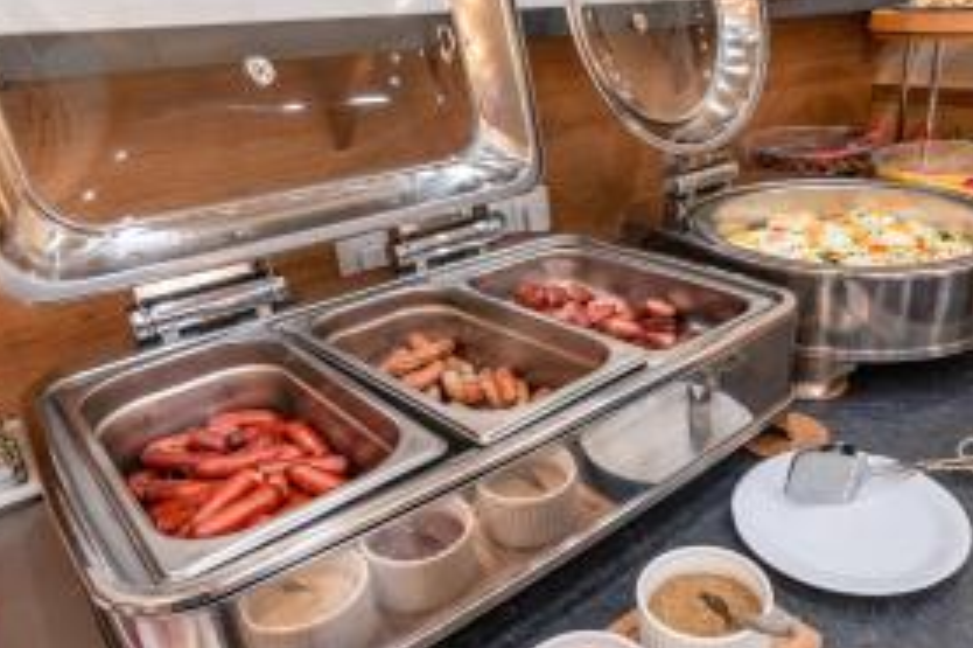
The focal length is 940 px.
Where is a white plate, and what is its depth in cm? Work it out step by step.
Position in the image: (855, 534)
Edge pixels: (733, 513), (971, 548)
Apparent span = √((971 − 733)² + (548 − 513)²) = 241 px
Real span ≈ 18.4 cm
Distance from the camera = focal length × real span ÷ apparent span = 940 × 18.4 ÷ 241 = 71.8 cm
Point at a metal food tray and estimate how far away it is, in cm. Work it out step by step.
Position in the image: (229, 387)
Edge pixels: (78, 432), (435, 436)
Apparent span = √((435 − 78)² + (436 − 432)²) = 357 px
Real span ≈ 27.4 cm
Distance from the camera = focal length × real span ÷ apparent span = 940 × 27.4 ÷ 357 = 72.1 cm
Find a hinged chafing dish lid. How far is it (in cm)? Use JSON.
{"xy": [183, 40], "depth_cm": 77.5}
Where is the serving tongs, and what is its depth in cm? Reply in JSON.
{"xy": [855, 467], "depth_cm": 75.7}
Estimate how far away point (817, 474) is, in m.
0.751
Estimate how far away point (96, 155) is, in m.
0.738
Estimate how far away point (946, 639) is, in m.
0.643
